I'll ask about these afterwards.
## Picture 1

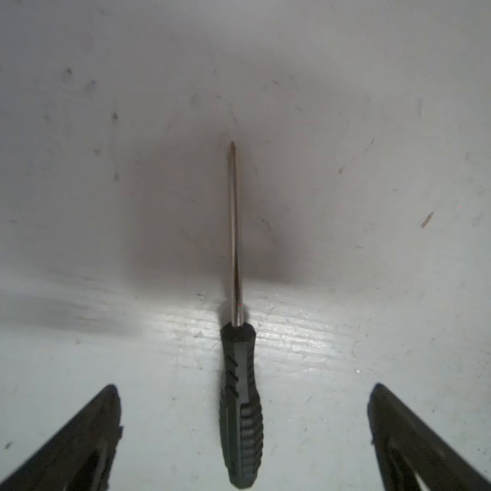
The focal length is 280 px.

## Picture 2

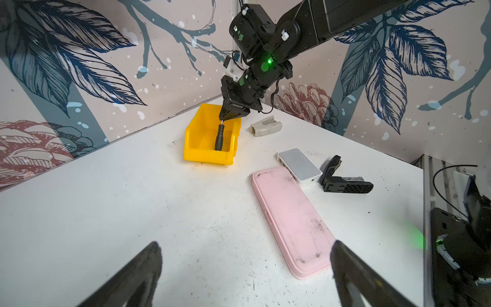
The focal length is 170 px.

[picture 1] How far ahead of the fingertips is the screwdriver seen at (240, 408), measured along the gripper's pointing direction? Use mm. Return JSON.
{"answer_mm": 16}
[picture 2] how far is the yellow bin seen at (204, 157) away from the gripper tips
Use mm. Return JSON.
{"answer_mm": 338}
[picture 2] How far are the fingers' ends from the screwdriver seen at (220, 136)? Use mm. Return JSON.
{"answer_mm": 370}
